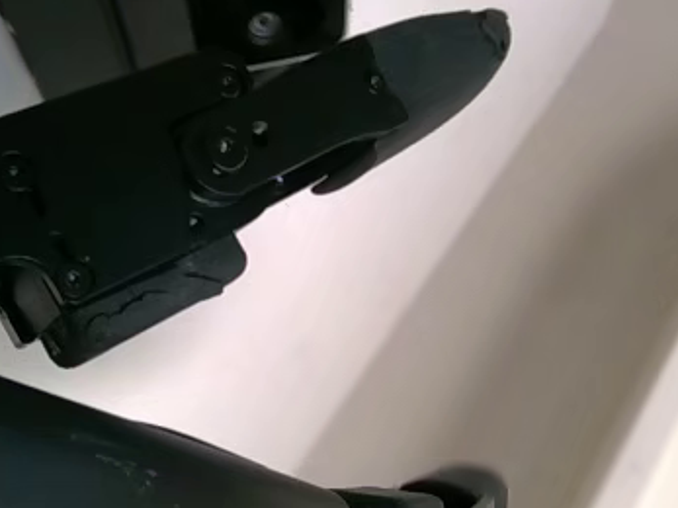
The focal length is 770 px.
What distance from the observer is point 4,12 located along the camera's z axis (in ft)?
0.548

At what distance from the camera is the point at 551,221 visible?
1121mm

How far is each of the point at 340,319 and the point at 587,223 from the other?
0.650m

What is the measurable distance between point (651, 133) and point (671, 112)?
45mm

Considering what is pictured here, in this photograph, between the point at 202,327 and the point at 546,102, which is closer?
the point at 202,327

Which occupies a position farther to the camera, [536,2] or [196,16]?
[536,2]

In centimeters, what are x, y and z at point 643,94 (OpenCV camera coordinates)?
(45.3, -23.6, 118.3)

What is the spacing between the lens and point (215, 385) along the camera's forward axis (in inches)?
16.64

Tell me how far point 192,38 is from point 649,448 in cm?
81.6

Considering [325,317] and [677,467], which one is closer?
[325,317]

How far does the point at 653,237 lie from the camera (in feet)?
3.658

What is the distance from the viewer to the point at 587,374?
1.054m

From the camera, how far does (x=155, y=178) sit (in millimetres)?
88

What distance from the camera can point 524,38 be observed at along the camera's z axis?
648 millimetres

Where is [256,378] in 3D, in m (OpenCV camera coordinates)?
(-0.053, 0.079, 0.486)

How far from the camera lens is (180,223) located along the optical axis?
0.090 meters

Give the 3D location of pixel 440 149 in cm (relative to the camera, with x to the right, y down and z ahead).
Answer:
(7.6, -7.9, 59.4)

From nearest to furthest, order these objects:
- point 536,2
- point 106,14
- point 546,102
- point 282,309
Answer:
1. point 106,14
2. point 282,309
3. point 536,2
4. point 546,102

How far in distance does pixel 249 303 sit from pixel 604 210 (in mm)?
854

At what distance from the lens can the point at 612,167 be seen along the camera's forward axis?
1.152 meters

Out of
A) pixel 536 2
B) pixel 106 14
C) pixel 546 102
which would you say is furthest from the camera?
pixel 546 102

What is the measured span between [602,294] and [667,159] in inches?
8.90

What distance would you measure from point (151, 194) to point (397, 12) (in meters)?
0.312
